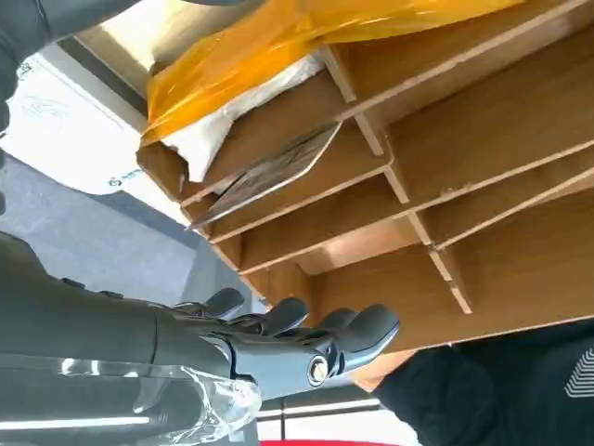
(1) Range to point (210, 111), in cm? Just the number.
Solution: 18.3
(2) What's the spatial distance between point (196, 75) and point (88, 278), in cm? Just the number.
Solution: 251.2
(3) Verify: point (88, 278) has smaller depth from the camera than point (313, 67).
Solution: No.
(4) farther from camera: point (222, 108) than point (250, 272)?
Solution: No.
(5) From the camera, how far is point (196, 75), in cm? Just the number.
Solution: 18.9
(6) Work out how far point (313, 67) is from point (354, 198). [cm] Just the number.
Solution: 6.8
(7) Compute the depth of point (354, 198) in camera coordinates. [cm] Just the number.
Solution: 21.0
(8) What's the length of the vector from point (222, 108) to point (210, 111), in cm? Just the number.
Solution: 0.7
